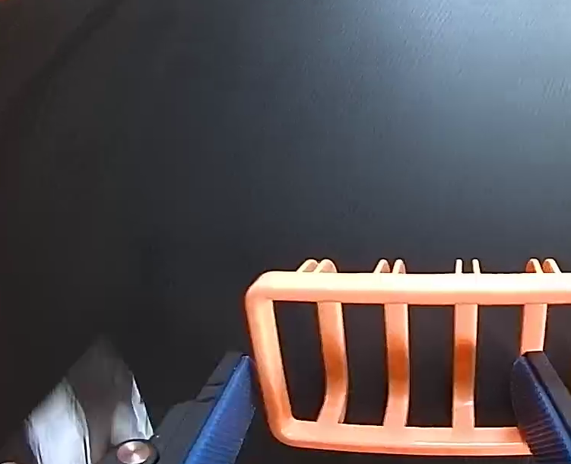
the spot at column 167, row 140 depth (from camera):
7.5 in.
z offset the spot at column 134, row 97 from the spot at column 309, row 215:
2.0 in.
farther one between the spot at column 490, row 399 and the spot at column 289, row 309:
The spot at column 289, row 309.
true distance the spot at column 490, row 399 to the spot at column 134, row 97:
7.6 in.
